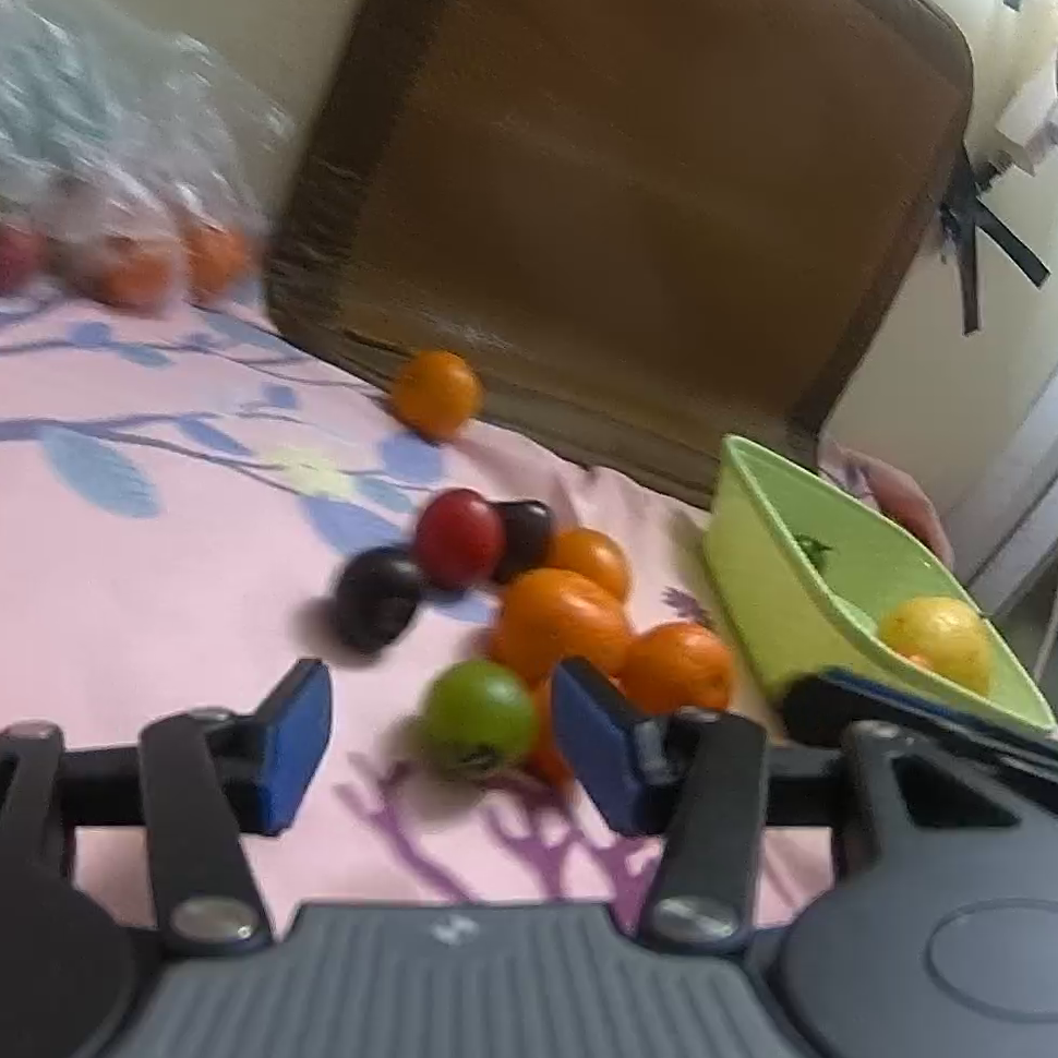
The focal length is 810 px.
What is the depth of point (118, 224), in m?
0.29
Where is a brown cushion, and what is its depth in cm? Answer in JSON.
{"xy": [637, 134], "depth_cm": 38.0}
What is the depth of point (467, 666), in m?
0.19
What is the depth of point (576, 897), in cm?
17.2
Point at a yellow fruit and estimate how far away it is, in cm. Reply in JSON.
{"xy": [946, 632], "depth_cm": 30.3}
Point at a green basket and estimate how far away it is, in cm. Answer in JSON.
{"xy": [794, 626], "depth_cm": 27.7}
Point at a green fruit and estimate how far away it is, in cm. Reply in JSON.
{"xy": [479, 716], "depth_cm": 17.8}
